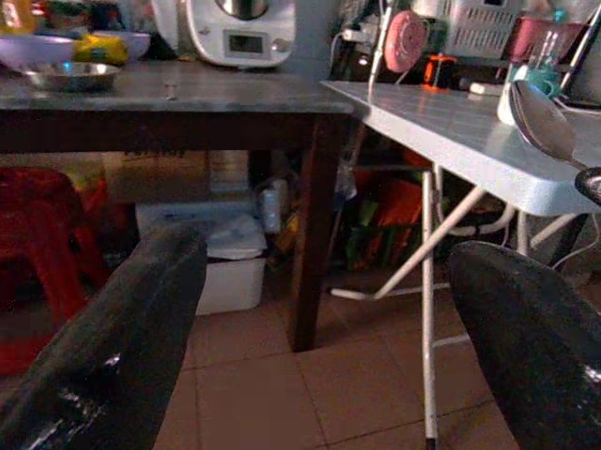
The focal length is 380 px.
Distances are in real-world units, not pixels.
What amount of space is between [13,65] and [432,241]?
36.33 inches

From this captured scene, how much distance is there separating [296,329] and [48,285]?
0.622 meters

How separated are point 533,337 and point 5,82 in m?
0.871

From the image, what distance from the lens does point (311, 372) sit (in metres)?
1.050

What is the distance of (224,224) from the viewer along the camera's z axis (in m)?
1.170

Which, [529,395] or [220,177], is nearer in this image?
[529,395]

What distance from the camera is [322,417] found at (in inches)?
37.02

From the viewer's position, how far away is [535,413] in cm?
6.7

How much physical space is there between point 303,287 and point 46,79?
2.260ft

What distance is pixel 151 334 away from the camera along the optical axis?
0.067m

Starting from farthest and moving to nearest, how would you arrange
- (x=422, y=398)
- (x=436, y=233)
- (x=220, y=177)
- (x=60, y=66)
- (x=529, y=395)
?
(x=220, y=177) > (x=422, y=398) > (x=436, y=233) > (x=60, y=66) > (x=529, y=395)

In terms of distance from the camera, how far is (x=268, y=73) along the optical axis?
1.015 meters

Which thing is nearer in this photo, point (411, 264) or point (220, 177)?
point (411, 264)

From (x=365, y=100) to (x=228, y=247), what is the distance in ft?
1.830

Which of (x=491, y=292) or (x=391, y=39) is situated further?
(x=391, y=39)

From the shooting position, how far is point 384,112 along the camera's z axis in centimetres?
72.4

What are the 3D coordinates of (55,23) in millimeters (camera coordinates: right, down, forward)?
(-650, -517, 981)

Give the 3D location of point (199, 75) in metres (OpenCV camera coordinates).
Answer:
(-0.251, -0.348, 0.895)

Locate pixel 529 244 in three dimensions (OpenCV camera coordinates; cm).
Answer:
(47.3, 4.6, 80.1)

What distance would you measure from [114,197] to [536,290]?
4.253 ft

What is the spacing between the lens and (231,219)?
119.3 centimetres

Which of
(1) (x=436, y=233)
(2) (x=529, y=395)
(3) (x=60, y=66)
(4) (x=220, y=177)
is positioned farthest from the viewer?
(4) (x=220, y=177)

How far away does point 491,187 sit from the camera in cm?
48.4
